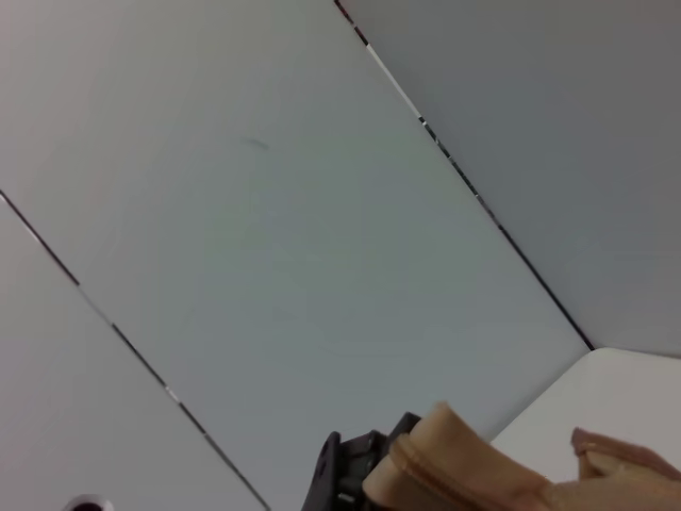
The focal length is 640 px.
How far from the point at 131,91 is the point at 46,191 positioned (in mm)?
131

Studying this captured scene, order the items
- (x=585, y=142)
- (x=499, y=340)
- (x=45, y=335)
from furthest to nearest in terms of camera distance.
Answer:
1. (x=499, y=340)
2. (x=45, y=335)
3. (x=585, y=142)

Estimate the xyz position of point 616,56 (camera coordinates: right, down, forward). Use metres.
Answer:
(0.187, -0.140, 0.454)

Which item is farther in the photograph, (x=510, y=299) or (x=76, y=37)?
(x=510, y=299)

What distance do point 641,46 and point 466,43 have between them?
0.583ft

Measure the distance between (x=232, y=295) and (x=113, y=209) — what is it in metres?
0.149

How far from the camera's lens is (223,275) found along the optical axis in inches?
26.86

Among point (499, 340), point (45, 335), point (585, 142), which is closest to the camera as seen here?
point (585, 142)

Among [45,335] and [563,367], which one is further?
[563,367]

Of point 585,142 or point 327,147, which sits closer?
point 585,142

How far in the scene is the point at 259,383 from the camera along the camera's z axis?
0.692 meters

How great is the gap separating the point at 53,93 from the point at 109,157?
8.0 cm

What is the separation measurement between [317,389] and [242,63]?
358mm

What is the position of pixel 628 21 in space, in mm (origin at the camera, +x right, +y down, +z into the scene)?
(185, -155, 430)

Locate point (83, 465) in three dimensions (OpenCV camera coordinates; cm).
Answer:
(-26.7, 21.1, 65.7)

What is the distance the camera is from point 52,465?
0.651m

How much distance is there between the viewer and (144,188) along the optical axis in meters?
0.665

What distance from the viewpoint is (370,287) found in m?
0.714

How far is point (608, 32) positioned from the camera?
44.8 centimetres

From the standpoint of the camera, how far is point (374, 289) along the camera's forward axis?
714 millimetres

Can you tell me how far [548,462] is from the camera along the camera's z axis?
61.9cm

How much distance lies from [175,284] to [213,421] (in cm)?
14.9

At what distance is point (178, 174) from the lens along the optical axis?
67.1cm
